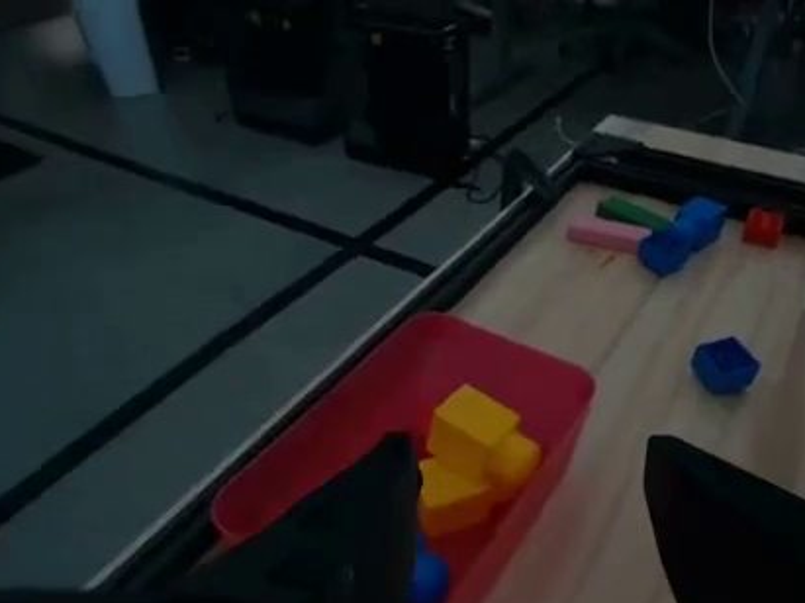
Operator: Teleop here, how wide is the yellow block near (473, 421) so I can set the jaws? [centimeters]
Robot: Around 3.7 centimeters
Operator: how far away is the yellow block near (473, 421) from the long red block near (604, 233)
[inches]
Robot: Around 12.1 inches
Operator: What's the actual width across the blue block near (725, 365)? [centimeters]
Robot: Around 3.8 centimeters
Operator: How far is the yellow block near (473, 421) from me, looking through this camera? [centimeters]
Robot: Around 33.8 centimeters
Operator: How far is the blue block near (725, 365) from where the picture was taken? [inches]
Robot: Around 17.2 inches
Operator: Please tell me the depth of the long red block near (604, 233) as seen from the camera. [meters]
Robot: Around 0.581 meters
